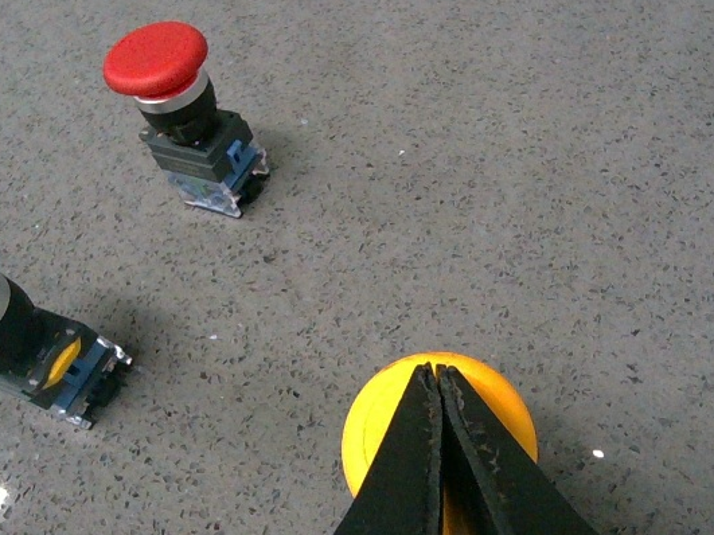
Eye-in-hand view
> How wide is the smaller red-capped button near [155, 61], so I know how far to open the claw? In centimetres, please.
3.4cm
